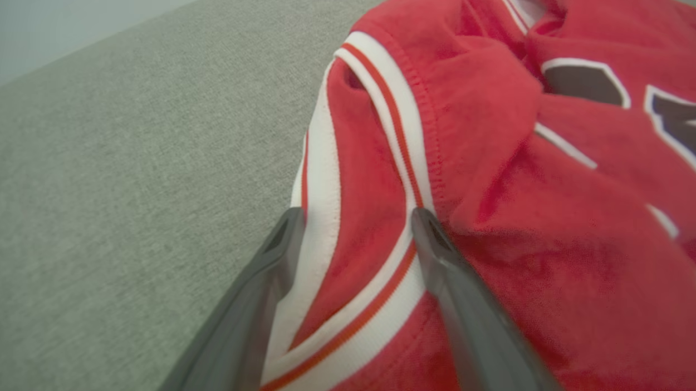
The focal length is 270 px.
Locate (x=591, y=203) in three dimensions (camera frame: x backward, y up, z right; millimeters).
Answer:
(-74, -2, 69)

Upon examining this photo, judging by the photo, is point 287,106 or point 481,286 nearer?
point 481,286

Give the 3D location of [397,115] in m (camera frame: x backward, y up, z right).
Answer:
(-0.108, 0.032, 0.020)

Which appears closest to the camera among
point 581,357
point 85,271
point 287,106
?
point 581,357

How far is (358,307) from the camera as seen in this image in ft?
0.285

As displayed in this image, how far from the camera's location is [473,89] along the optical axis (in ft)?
0.319

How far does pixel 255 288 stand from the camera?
7.0 cm

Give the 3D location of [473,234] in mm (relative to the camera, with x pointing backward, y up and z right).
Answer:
(-86, -13, 40)

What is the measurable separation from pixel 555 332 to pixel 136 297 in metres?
0.131

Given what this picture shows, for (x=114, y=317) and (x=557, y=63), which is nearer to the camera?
(x=114, y=317)

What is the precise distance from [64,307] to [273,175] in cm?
8.6

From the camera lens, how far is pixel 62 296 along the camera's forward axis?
0.285 ft

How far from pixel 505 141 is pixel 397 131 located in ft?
0.127

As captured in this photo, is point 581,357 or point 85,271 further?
point 85,271

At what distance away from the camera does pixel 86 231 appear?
9.9 cm

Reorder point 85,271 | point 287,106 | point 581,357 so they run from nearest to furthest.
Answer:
point 581,357
point 85,271
point 287,106

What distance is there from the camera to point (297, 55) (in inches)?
6.30

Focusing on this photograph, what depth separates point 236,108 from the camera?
0.443 feet

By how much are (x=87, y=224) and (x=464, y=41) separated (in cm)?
16.9

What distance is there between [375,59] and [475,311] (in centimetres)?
10.1

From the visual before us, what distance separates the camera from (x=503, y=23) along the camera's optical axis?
0.438ft

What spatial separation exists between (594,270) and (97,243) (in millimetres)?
165

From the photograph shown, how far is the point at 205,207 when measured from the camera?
0.345ft
